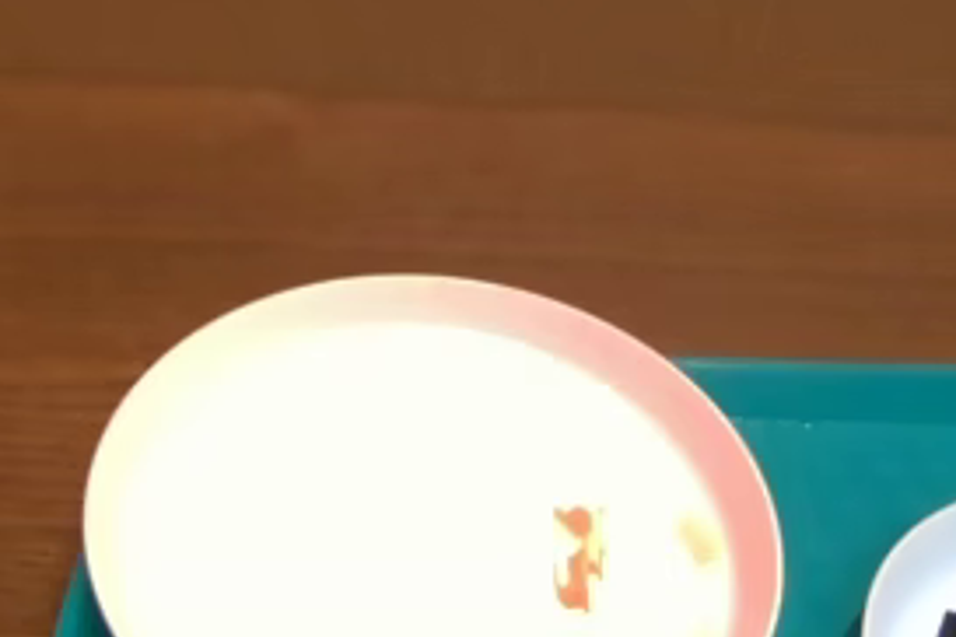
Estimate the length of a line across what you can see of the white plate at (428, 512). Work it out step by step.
Physical size ≈ 18.2 cm
Edge pixels: (89, 546), (779, 546)
Size in pixels = 779 - 89 = 690 px
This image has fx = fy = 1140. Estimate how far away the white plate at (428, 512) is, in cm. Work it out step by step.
Depth = focal length · physical size / size in pixels = 1140 · 18.2 / 690 = 30.1 cm
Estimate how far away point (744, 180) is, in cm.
55.2
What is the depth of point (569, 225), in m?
0.504
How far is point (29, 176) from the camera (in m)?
0.517
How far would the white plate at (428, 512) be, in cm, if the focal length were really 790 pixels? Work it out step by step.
Depth = focal length · physical size / size in pixels = 790 · 18.2 / 690 = 20.8 cm
